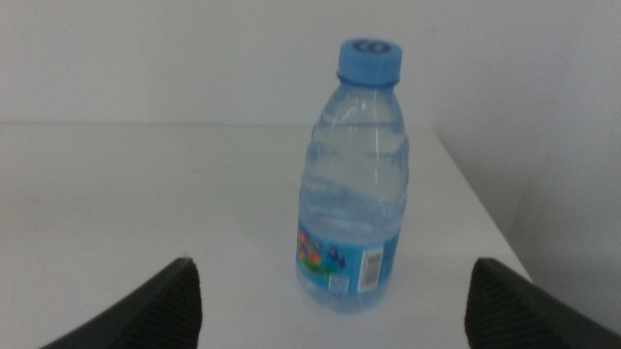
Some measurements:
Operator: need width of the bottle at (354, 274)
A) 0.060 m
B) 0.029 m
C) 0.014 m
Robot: A
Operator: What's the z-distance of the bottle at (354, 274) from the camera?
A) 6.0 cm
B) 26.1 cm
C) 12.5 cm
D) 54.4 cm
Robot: B
